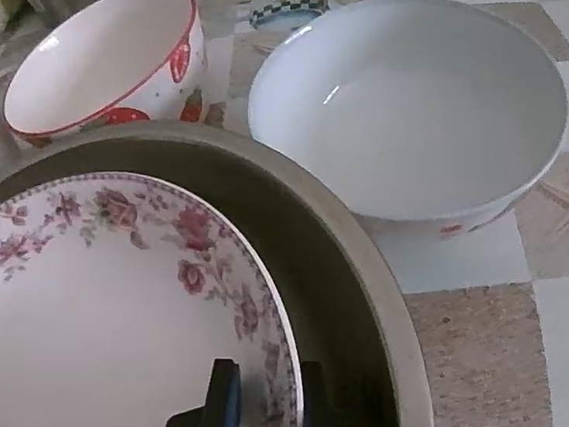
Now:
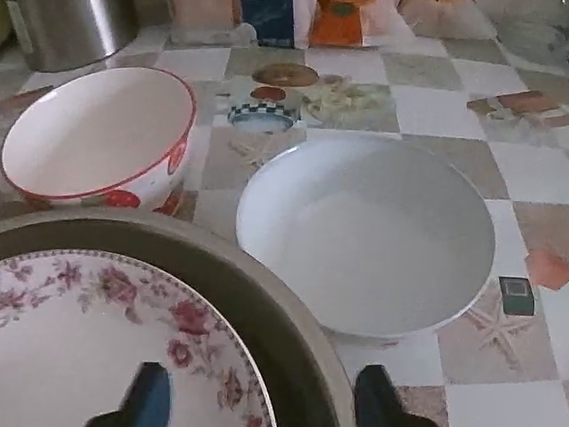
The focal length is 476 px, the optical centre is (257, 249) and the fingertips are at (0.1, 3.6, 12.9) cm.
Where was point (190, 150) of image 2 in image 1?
[198, 53]
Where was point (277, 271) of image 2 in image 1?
[297, 157]
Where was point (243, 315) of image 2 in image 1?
[259, 216]
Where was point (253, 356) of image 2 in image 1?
[265, 264]
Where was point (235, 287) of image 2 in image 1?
[247, 185]
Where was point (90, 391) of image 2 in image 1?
[105, 331]
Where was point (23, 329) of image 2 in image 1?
[30, 278]
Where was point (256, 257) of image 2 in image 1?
[271, 146]
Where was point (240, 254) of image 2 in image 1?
[250, 145]
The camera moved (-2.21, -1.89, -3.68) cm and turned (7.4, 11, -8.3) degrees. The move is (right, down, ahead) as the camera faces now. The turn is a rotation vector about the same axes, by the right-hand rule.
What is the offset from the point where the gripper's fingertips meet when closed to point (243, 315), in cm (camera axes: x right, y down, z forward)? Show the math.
Same point in image 1: (259, 216)
Lens distortion: small
Corrected for the turn = (259, 216) rotated by (-7.4, -11, 8.3) degrees = (167, 271)
Disparity in x = 167 - 243 = -76 px
Pixels from centre = 167 - 257 = -90 px
Depth = (focal length * move right - pixels from centre * move ahead) / disparity = (476 * (-2.21) - (-90) * (-3.68)) / (-76) = (-1051.96 - 331.2) / (-76) = -1383.16 / (-76) = 18.2 cm
Right of the camera = (x - centre x) * depth / focal length = (243 - 257) * 18.2 / 476 = -0.5 cm
Down from the camera = (y - centre y) * depth / focal length = (315 - 249) * 18.2 / 476 = 2.5 cm
Offset = (right, down, depth) - fingertips = (-0.5, 2.5, 18.2) - (0.1, 3.6, 12.9) = (-0.6, -1.1, 5.3) cm
Between the fingers? no
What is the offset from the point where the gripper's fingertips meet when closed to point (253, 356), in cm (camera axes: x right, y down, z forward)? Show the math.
Same point in image 1: (265, 264)
Lens distortion: small
Corrected for the turn = (265, 264) rotated by (-7.4, -11, 8.3) degrees = (166, 321)
Disparity in x = 166 - 253 = -87 px
Pixels from centre = 166 - 257 = -91 px
Depth = (focal length * move right - pixels from centre * move ahead) / disparity = (476 * (-2.21) - (-91) * (-3.68)) / (-87) = (-1051.96 - 334.88) / (-87) = -1386.84 / (-87) = 15.9 cm
Right of the camera = (x - centre x) * depth / focal length = (253 - 257) * 15.9 / 476 = -0.1 cm
Down from the camera = (y - centre y) * depth / focal length = (356 - 249) * 15.9 / 476 = 3.6 cm
Offset = (right, down, depth) - fingertips = (-0.1, 3.6, 15.9) - (0.1, 3.6, 12.9) = (-0.2, 0.0, 3.0) cm
Between the fingers? no
